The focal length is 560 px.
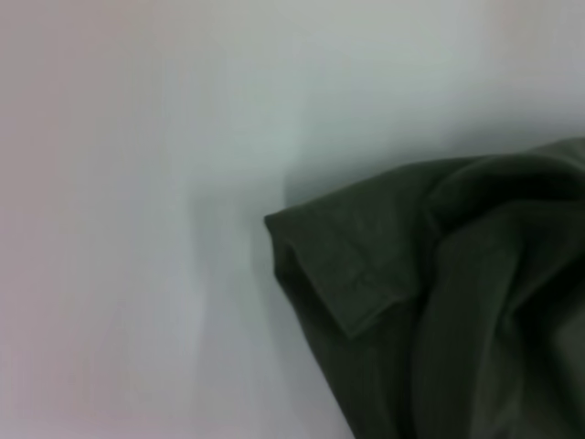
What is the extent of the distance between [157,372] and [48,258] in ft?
0.183

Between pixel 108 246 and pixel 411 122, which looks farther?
pixel 411 122

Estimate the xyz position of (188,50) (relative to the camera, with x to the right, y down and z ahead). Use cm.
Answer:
(-3.7, -6.6, 21.4)

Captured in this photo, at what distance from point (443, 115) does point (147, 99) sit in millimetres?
123

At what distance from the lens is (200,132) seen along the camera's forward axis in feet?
0.697

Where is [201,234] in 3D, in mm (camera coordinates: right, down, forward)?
(-32, 4, 210)

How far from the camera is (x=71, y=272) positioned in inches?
7.78

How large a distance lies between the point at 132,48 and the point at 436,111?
12.6 centimetres

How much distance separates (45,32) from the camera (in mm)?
202

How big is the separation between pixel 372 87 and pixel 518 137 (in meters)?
0.071

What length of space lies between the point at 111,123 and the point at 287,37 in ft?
0.255

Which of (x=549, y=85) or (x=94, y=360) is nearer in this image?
(x=94, y=360)

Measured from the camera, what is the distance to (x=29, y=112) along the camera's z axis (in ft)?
0.649

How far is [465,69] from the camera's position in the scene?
9.64 inches

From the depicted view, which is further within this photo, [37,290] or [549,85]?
[549,85]

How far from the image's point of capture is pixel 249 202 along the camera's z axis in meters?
0.215

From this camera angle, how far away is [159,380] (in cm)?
20.2

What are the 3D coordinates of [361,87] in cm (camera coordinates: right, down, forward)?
(3.1, -5.6, 23.2)

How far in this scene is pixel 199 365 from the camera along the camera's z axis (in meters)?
0.206

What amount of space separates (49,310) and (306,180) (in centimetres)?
10.5

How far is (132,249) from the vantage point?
0.666ft
